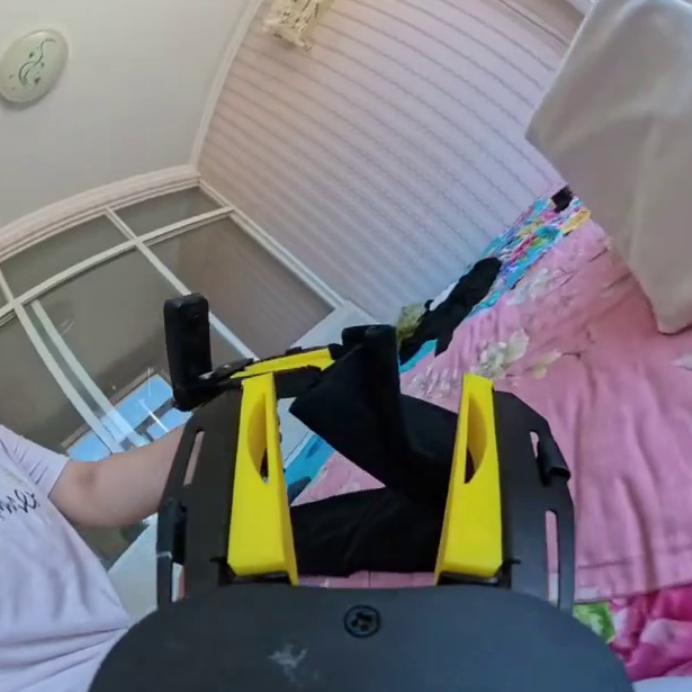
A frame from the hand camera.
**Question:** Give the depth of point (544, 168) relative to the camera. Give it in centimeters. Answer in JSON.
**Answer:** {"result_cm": 150}

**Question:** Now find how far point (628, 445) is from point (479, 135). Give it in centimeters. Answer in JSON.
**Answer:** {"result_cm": 205}

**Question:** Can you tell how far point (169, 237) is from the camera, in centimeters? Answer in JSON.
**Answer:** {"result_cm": 239}

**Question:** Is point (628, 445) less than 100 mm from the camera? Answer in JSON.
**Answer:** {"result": false}

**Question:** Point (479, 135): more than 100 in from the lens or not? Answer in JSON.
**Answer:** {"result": false}

